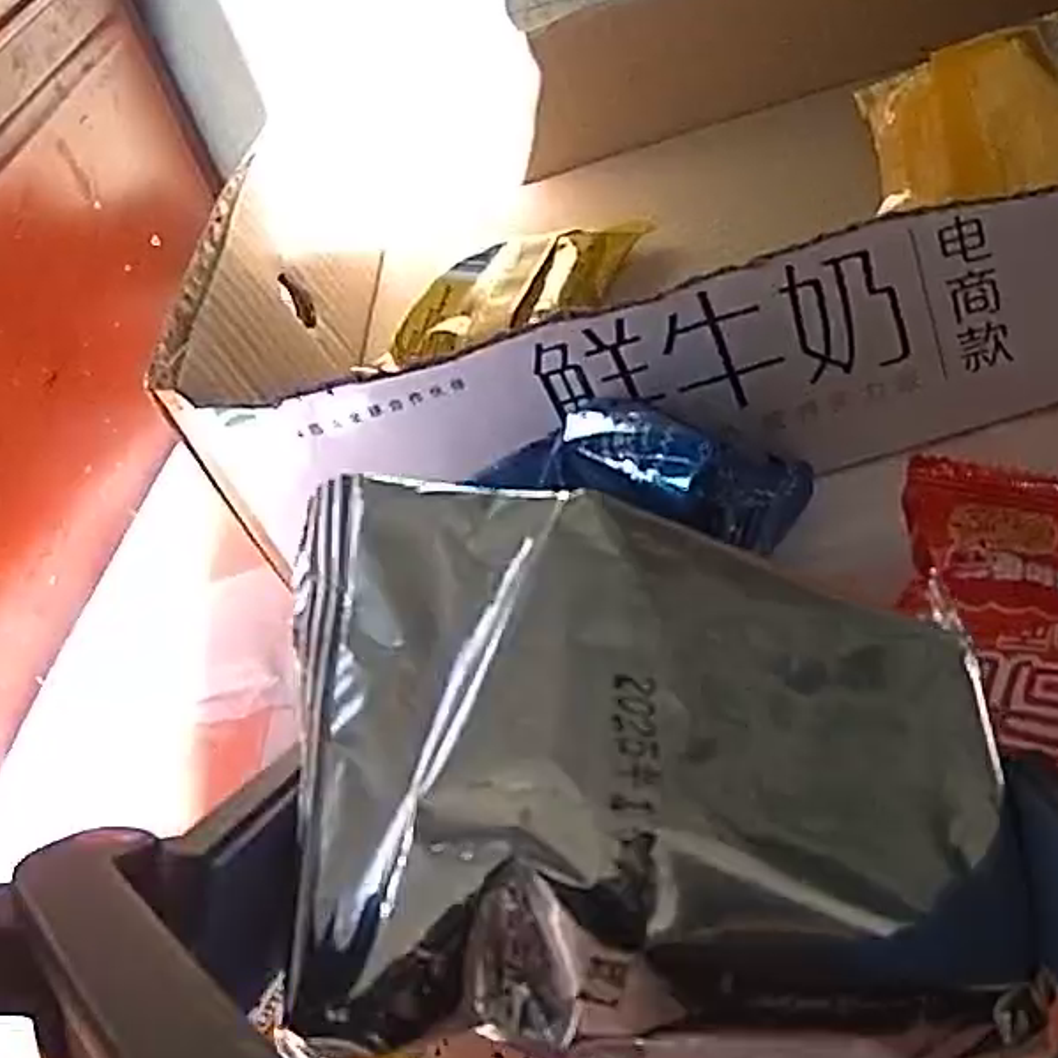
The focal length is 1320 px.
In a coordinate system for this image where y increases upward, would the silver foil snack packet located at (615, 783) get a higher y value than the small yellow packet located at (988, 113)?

no

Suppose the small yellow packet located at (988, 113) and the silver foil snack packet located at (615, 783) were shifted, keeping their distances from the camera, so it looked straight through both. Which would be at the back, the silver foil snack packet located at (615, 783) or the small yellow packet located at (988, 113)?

the small yellow packet

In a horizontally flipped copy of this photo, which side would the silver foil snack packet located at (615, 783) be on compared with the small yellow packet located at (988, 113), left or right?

right

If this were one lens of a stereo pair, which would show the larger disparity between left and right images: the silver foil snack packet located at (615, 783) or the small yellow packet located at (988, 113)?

the silver foil snack packet

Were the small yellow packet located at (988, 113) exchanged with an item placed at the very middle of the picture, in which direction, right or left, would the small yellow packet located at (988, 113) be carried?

left

